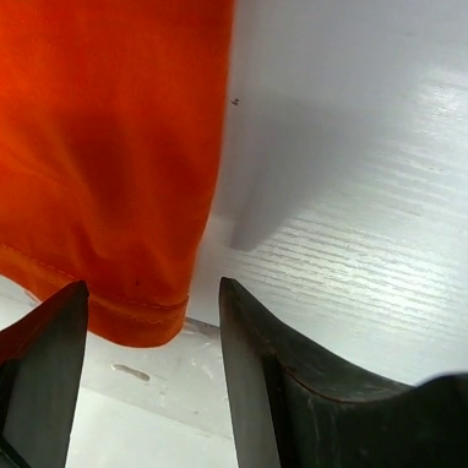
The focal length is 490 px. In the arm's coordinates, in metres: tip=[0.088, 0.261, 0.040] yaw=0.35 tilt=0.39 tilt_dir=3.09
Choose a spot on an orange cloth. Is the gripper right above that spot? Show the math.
Orange cloth: at (3, 98)
Going straight down, the gripper lands at: (154, 287)
Error right in the picture ≈ -0.041 m
Error up in the picture ≈ 0.056 m
Picture right, in the arm's axes = (cos(yaw), sin(yaw)) = (cos(0.35), sin(0.35)) = (0.939, 0.343)
Picture up, in the arm's axes = (-sin(yaw), cos(yaw)) = (-0.343, 0.939)
Move = error right × picture right + error up × picture up = -0.041 × (0.939, 0.343) + 0.056 × (-0.343, 0.939) = (-0.058, 0.039) m
Target = tip + move = (0.088, 0.261) + (-0.058, 0.039) = (0.030, 0.300) m
Distance to move = √((-0.058)² + 0.039²) = 0.070 m
Lined up (within 0.02 m)? 0.070 ≥ 0.02, so no
